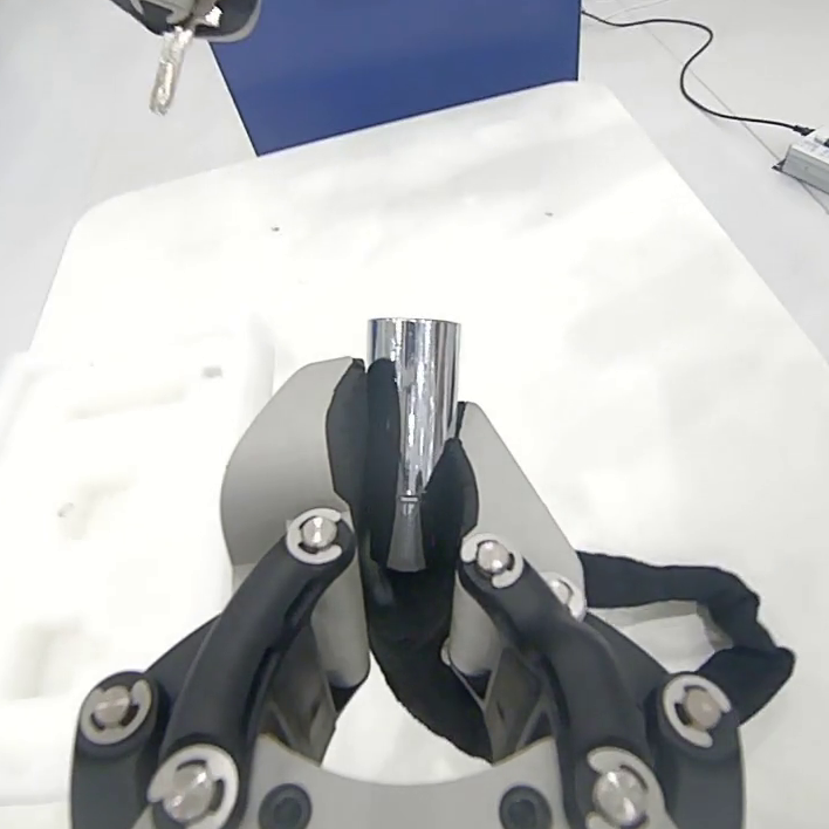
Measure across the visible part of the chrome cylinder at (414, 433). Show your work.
Real size ≈ 4.8 cm
Edge pixels: (414, 317), (414, 569)
Size in the image = 569 - 317 = 252 px
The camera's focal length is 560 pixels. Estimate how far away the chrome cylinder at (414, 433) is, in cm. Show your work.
Depth = focal length · real size / size in the image = 560 · 4.8 / 252 = 10.7 cm
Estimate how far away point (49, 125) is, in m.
2.229
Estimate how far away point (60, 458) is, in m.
0.378
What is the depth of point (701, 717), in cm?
7.1
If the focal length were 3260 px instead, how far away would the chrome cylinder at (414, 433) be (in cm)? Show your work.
Depth = focal length · real size / size in the image = 3260 · 4.8 / 252 = 62.1 cm
